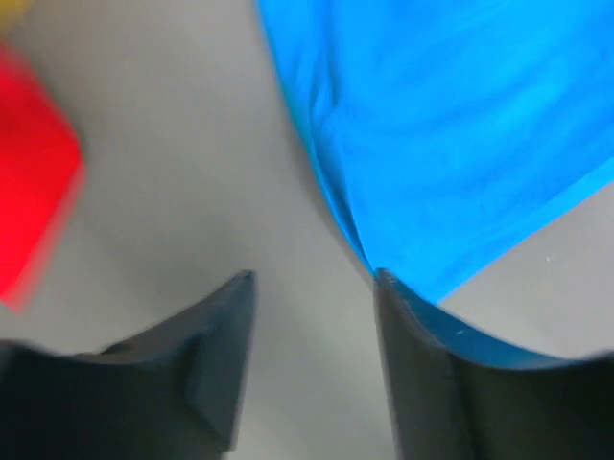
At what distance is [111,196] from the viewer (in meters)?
0.248

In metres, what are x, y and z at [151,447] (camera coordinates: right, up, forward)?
(-0.027, -0.037, 0.063)

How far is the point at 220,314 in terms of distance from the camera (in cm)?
9.7

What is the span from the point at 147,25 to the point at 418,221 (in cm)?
21.6

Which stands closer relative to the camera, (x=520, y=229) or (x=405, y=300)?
(x=405, y=300)

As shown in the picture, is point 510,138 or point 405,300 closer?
point 405,300

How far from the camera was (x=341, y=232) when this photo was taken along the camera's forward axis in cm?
25.8

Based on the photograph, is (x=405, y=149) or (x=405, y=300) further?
(x=405, y=149)

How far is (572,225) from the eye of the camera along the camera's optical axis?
262 millimetres

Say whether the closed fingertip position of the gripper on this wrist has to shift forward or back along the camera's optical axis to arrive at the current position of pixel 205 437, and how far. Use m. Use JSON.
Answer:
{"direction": "back", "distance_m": 0.067}

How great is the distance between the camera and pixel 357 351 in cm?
27.1

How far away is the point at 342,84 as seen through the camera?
0.240m

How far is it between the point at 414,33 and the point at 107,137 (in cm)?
20.9

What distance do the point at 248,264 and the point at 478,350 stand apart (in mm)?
203

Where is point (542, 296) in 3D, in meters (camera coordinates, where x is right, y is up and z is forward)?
(0.168, -0.048, 0.270)

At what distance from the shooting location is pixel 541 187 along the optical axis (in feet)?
0.834

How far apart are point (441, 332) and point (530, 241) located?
0.716 ft

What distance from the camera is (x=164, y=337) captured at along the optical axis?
0.081 m

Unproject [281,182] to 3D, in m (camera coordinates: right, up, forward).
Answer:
(-0.020, 0.032, 0.251)

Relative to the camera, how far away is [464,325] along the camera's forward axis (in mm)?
90

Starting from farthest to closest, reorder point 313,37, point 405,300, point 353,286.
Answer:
point 353,286
point 313,37
point 405,300

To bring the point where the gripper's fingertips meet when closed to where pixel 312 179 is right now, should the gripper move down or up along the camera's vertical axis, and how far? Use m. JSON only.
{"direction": "up", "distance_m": 0.053}

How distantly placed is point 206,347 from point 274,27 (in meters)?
0.216

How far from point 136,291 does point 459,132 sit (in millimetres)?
244

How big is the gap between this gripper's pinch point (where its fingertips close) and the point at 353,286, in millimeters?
119

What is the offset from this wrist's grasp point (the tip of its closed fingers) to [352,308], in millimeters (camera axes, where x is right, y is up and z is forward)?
(28, -36, 116)

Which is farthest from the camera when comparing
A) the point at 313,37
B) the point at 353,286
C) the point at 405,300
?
the point at 353,286
